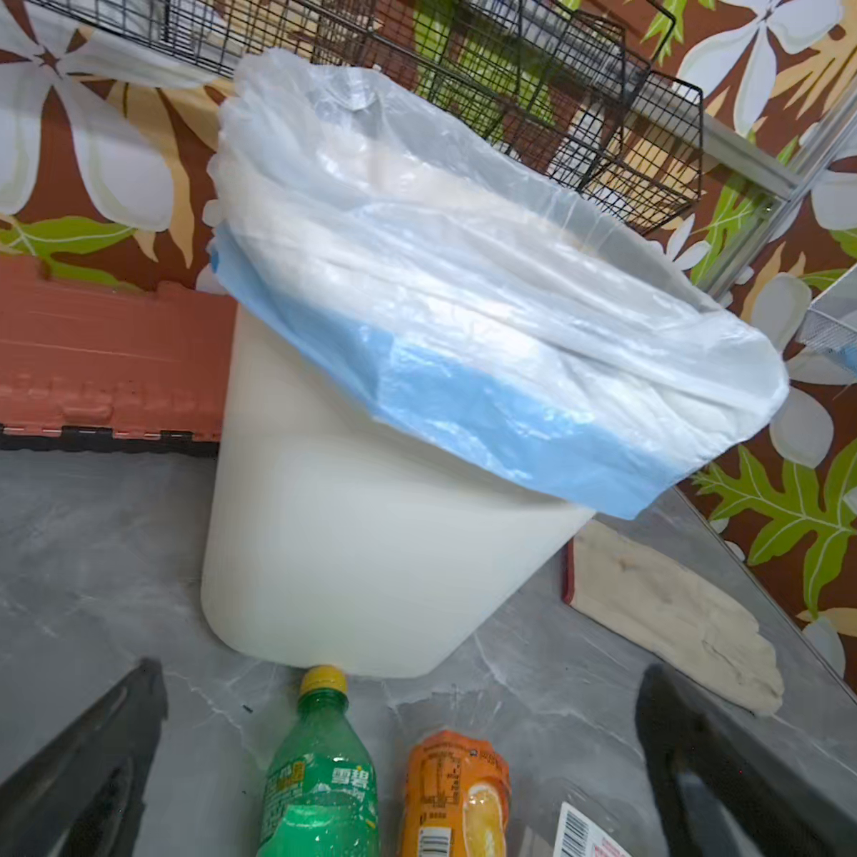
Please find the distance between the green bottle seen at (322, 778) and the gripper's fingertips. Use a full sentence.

The green bottle seen at (322, 778) sits 8 in from the gripper's fingertips.

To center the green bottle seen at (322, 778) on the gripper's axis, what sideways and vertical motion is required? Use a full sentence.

To line the gripper up with the green bottle seen at (322, 778) in its own frame, it should move 1 in to the left and 7 in down.

